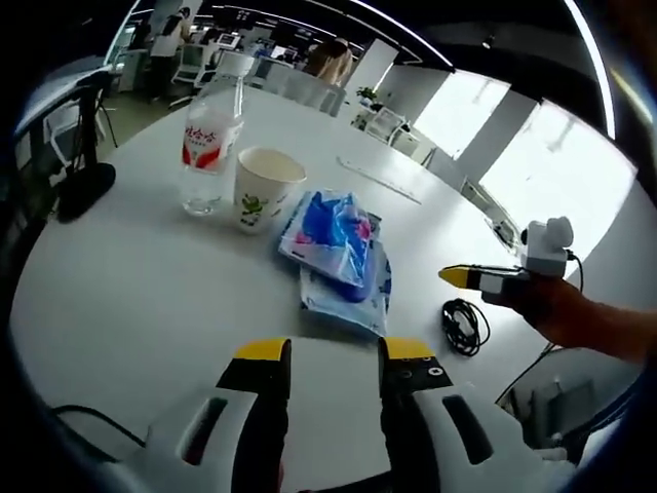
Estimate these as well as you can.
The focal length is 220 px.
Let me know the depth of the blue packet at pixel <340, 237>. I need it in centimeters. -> The depth is 23 centimeters.
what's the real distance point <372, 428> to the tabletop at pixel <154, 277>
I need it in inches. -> ~9 inches
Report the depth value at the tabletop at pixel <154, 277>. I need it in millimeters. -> 143 millimeters from the camera.
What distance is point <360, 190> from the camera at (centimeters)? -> I'd estimate 46 centimeters.
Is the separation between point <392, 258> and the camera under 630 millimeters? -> Yes.
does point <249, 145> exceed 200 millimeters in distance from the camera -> Yes.
